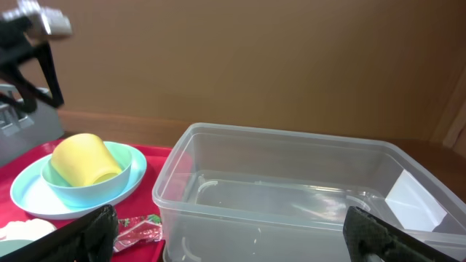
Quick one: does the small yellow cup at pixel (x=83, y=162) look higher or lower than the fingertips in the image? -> higher
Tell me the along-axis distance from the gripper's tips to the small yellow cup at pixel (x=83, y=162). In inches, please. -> 8.1 in
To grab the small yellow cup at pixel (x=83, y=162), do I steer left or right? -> left
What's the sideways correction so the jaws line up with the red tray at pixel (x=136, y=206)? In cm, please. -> left by 13.6 cm
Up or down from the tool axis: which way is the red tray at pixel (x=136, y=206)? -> down
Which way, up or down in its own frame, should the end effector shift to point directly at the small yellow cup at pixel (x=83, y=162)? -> down
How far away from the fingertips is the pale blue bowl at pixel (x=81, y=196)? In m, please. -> 0.302 m
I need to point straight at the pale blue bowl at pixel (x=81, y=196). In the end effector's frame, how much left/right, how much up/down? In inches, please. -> left by 7.9 in, then down by 5.6 in
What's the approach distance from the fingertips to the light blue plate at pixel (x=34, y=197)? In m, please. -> 0.187 m
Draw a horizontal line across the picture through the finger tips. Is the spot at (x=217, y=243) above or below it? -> below
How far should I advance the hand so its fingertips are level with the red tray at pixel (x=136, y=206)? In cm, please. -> 18.7 cm
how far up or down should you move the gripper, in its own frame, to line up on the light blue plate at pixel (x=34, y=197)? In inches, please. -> down by 6.0 in
